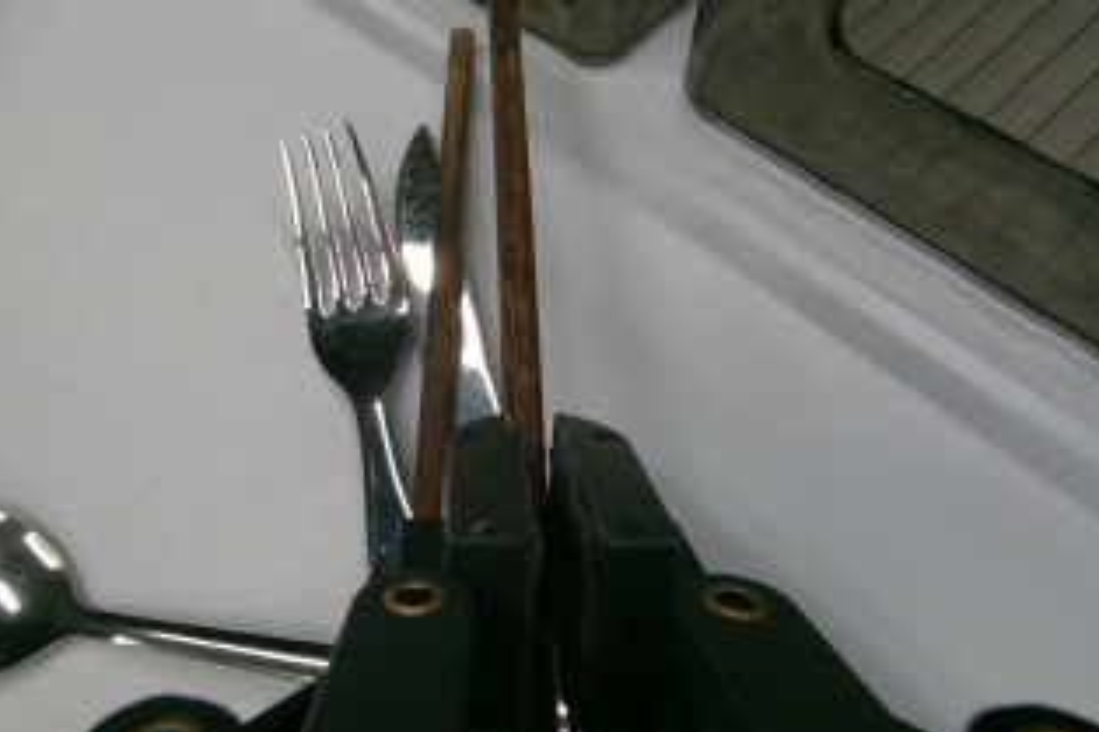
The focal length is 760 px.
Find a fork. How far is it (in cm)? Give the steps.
Location: (355, 278)
Edges: (316, 356), (412, 341)
Apparent size = √((412 - 316)² + (356 - 341)²) = 97 px
Actual size ≈ 2.3 cm
Distance = focal length × actual size / apparent size = 760 × 2.3 / 97 = 18.0 cm
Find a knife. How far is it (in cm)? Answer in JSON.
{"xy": [414, 194], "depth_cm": 18.7}
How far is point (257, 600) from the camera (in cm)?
14.8
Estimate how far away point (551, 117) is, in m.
0.197
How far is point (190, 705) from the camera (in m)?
0.060
